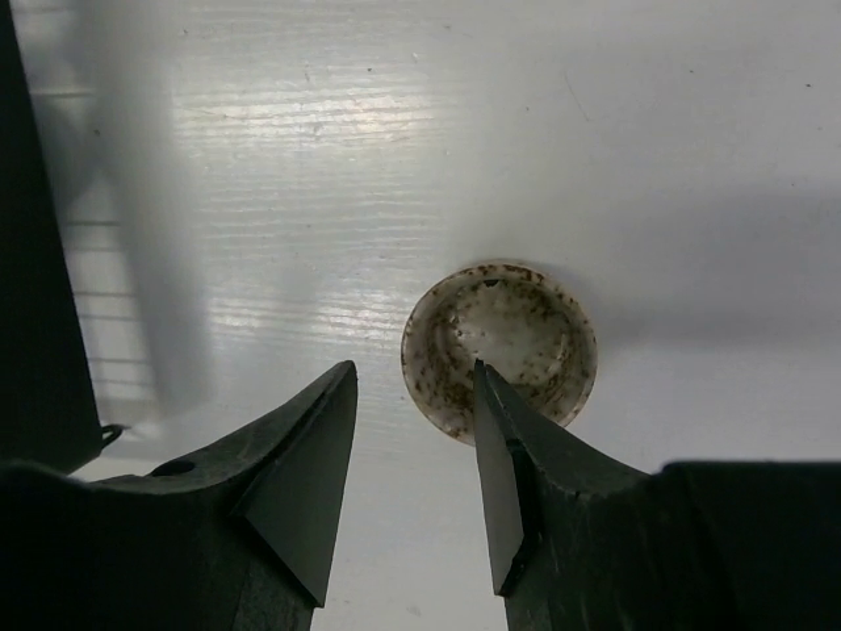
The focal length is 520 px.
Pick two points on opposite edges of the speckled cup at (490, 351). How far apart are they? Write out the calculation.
Physical span ≈ 7.1 cm
Edges: (402, 369), (591, 331)
Span in pixels = √((591 − 402)² + (369 − 331)²) = 193 px
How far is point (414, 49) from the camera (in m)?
0.205
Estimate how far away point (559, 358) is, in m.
0.218
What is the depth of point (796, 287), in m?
0.201
